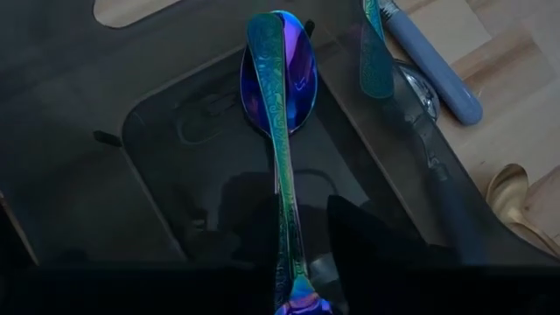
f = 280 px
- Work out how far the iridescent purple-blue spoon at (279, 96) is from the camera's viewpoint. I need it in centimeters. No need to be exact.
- 12 cm
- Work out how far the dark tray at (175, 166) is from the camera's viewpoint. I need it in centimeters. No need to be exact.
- 15 cm
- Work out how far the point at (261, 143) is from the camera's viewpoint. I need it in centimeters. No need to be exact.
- 16 cm
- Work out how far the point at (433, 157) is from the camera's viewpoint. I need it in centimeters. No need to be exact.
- 17 cm
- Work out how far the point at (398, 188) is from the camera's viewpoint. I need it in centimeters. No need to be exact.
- 16 cm
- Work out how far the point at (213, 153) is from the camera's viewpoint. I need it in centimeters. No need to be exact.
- 15 cm
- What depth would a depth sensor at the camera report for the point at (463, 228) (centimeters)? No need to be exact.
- 16 cm
